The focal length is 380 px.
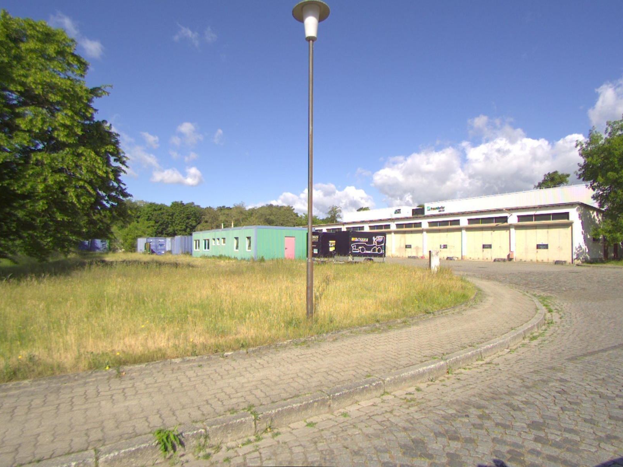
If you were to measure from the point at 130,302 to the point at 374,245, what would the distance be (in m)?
20.0

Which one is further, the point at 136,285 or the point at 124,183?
the point at 124,183

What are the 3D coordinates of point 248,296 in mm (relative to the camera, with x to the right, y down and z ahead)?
(-1368, 1301, 8210)

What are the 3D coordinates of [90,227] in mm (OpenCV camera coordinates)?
(-9804, -279, 16575)

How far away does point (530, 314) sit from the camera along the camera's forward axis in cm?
851

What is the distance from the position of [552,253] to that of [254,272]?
36278mm

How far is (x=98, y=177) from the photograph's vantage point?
44.3 feet

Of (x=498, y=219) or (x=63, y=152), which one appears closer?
(x=63, y=152)

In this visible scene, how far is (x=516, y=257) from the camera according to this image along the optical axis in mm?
42210

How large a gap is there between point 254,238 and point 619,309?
2456cm

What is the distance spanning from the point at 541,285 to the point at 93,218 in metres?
18.7

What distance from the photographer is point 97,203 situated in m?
17.1

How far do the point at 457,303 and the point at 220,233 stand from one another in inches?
1178

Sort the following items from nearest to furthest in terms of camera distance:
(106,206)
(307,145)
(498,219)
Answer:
(307,145) < (106,206) < (498,219)

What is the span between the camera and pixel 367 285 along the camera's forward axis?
34.2 ft

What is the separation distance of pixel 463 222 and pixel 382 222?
14.6 meters

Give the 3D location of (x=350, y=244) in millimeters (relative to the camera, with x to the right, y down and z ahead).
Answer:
(2450, 655, 24714)

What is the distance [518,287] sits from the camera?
1369 centimetres

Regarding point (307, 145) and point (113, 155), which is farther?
point (113, 155)

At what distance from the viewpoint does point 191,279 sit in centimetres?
1232

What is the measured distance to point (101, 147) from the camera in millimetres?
13903

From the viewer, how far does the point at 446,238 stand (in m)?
49.8

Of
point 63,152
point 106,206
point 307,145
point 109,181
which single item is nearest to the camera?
point 307,145
